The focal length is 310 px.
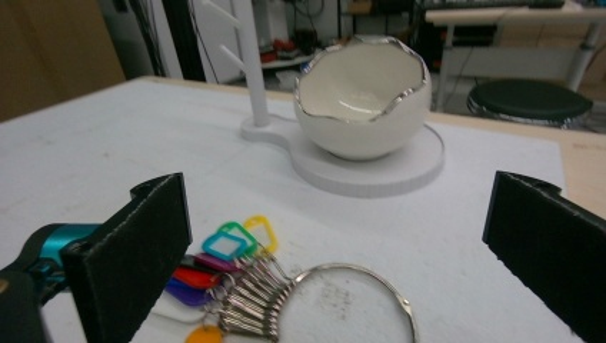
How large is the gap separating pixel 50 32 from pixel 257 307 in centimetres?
186.6

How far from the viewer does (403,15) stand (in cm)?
246.8

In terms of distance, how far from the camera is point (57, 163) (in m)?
0.394

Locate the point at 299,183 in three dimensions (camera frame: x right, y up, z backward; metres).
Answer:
(-0.003, -0.013, -0.316)

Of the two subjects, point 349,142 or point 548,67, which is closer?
point 349,142

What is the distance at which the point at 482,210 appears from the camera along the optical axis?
0.858ft

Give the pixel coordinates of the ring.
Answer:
(358, 296)

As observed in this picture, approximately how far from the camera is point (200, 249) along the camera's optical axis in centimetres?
24.8

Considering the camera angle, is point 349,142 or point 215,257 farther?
point 349,142

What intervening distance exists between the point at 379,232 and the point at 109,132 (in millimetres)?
434

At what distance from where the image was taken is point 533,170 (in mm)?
302

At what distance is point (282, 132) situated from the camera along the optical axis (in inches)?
15.24

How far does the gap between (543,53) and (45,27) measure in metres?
2.326

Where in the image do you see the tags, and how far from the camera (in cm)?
[223,250], 23.0 cm

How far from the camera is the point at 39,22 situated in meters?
1.412

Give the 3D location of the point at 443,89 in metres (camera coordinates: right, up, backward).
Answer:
(0.721, 0.418, -1.581)

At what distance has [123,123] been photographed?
493 mm

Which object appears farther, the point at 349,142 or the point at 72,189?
the point at 72,189

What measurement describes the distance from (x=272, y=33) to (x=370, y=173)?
302.7 centimetres
